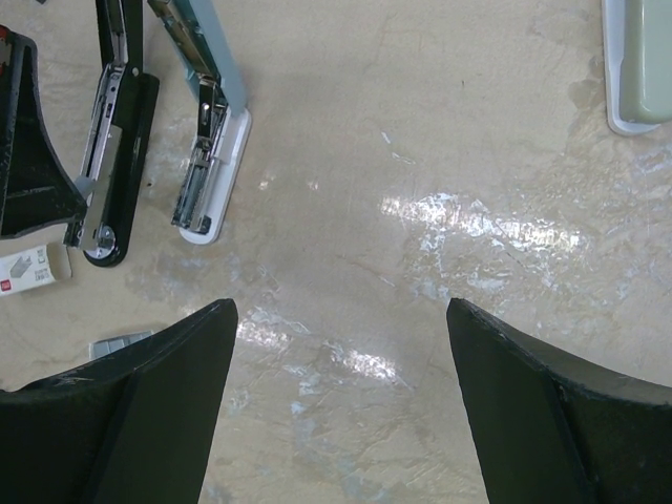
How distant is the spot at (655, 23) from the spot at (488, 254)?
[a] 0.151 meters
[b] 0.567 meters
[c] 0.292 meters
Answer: a
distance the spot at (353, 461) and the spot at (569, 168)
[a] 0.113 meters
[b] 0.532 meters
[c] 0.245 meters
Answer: c
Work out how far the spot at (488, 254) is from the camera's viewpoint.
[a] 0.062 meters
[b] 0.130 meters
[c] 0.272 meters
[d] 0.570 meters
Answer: c
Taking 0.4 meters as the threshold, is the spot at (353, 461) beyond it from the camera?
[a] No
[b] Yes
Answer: a
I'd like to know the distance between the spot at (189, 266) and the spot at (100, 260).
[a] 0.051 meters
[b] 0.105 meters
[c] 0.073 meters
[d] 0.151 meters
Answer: c
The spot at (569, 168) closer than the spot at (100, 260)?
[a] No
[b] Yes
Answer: b
